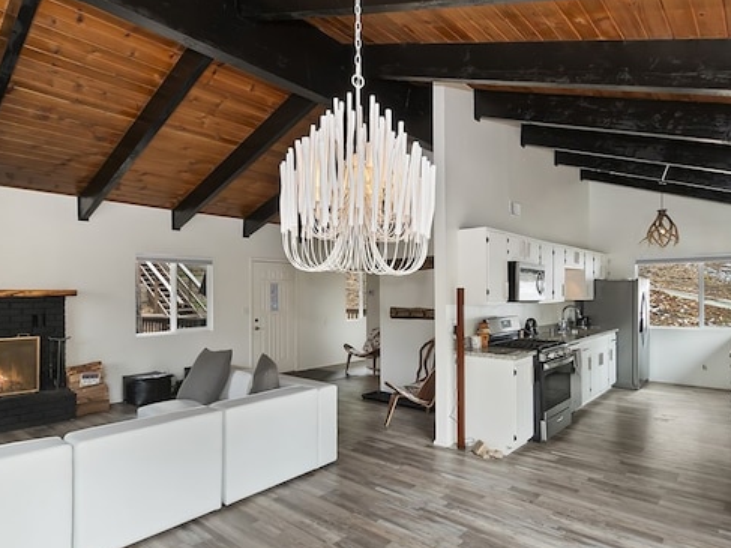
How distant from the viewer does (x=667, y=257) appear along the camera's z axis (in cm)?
720

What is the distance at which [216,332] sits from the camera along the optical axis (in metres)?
7.21

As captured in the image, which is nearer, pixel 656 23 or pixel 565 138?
pixel 656 23

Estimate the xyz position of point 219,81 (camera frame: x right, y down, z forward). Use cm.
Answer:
(-130, -171, 432)

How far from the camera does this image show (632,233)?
746 centimetres

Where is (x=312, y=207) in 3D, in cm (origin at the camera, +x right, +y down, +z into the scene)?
(-23, -29, 213)

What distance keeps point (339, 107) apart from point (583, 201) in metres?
6.67

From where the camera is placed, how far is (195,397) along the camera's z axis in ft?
14.1

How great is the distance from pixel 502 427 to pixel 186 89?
12.9 ft

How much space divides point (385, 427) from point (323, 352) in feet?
13.4

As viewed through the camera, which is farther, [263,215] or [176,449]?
[263,215]

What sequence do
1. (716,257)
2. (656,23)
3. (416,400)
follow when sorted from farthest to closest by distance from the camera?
(716,257), (416,400), (656,23)

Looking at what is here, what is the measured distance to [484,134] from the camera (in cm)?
518

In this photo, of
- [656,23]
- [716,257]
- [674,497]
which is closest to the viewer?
[656,23]

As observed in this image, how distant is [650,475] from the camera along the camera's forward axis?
145 inches

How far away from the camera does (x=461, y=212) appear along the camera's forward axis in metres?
4.80

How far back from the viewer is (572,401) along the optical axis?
5156 millimetres

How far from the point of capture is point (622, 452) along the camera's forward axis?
4.20 m

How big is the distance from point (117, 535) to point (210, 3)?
3210 mm

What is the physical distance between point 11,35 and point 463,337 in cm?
406

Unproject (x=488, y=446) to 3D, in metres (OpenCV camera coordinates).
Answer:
(1.13, 1.59, 4.28)

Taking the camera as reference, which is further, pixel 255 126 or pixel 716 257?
pixel 716 257

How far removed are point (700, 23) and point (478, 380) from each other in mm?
3094
